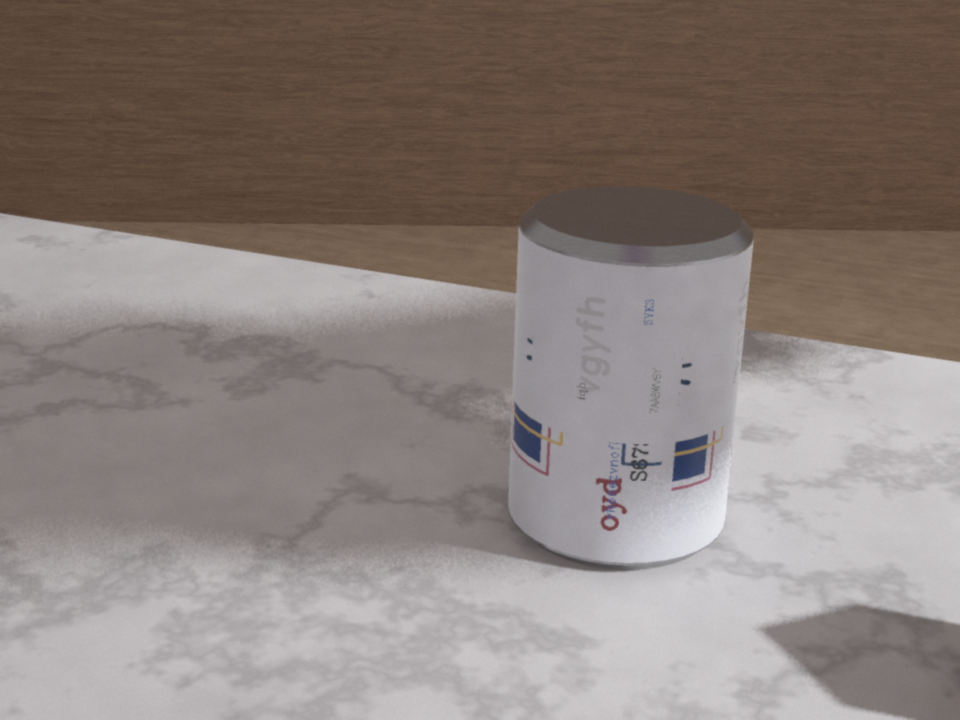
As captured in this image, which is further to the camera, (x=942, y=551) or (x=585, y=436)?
(x=942, y=551)

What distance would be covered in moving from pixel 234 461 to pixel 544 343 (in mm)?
146

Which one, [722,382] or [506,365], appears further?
[506,365]

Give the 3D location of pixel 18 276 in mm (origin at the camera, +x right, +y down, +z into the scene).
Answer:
(-229, -41, 711)

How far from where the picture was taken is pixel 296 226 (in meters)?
3.818

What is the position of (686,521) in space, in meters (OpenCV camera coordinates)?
(0.066, 0.052, 0.460)

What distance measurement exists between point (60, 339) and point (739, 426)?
0.981 feet

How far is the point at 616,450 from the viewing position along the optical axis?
0.444 metres

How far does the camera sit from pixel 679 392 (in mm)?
439

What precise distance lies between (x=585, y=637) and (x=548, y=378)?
8.0 cm

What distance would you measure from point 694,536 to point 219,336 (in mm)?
268

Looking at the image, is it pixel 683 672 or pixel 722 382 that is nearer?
pixel 683 672

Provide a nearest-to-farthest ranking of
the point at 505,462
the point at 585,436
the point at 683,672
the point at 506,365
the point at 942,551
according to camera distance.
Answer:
1. the point at 683,672
2. the point at 585,436
3. the point at 942,551
4. the point at 505,462
5. the point at 506,365

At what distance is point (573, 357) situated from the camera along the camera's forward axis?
1.438 ft

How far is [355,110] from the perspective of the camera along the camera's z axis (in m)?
3.729

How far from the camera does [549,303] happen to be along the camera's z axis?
17.27 inches

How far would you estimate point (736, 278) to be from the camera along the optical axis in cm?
43.7

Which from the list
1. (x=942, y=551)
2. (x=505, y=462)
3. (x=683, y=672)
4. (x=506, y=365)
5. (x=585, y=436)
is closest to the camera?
(x=683, y=672)

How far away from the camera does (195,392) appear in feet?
1.924

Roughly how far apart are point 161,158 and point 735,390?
3460 mm

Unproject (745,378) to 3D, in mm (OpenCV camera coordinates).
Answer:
(114, 8, 615)

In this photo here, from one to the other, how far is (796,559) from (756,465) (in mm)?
69

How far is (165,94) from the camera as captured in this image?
3691 mm
